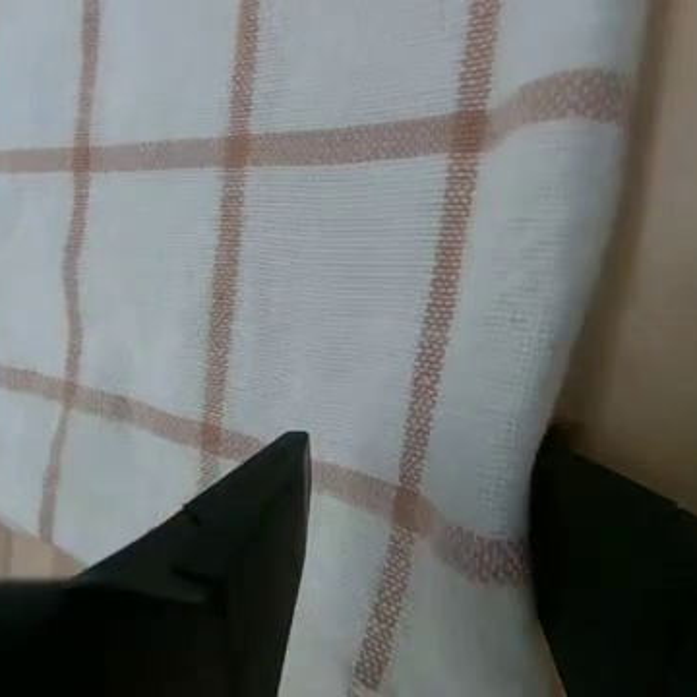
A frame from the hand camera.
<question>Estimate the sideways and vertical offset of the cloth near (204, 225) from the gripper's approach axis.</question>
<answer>The gripper should go 44 millimeters left and 35 millimeters up.</answer>
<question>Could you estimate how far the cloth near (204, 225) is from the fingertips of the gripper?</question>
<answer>The cloth near (204, 225) is 72 millimeters away.</answer>
